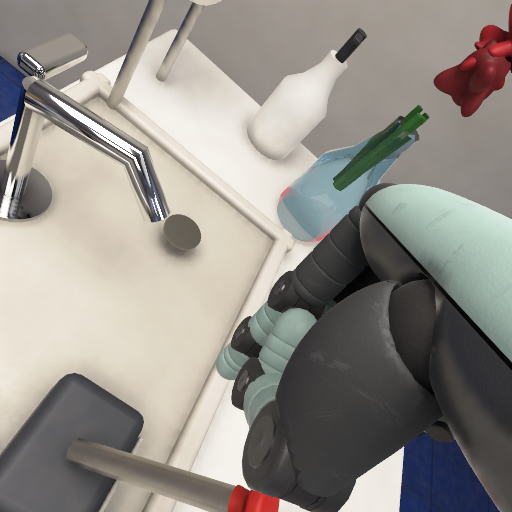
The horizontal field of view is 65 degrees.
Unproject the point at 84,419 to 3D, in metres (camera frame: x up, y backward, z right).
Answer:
(-0.158, -0.386, -0.165)

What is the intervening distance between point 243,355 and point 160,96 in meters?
0.750

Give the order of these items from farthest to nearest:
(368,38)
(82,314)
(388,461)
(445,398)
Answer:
(368,38)
(388,461)
(82,314)
(445,398)

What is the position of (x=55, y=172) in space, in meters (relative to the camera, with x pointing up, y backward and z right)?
(0.117, -0.559, -0.280)

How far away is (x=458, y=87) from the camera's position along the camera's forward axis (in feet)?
1.886

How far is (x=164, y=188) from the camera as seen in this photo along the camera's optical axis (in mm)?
660

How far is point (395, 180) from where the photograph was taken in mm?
1451

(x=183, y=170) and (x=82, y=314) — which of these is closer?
(x=82, y=314)

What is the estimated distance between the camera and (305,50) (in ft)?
4.152

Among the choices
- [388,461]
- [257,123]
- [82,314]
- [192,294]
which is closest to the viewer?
[82,314]

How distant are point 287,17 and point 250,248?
885mm

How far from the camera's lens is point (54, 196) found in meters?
0.542

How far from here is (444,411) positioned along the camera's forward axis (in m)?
0.063

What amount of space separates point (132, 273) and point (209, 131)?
1.308ft

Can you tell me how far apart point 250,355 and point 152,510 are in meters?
0.372

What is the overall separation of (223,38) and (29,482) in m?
1.346

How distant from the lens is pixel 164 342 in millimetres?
535

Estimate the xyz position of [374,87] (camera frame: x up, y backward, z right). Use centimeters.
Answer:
(53.4, -126.9, 37.5)

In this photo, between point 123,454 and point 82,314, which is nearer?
point 123,454

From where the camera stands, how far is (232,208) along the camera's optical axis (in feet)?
2.396

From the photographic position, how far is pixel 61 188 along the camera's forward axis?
55.3 centimetres

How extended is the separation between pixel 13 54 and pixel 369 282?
2.015 metres

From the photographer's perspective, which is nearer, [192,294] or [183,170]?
[192,294]
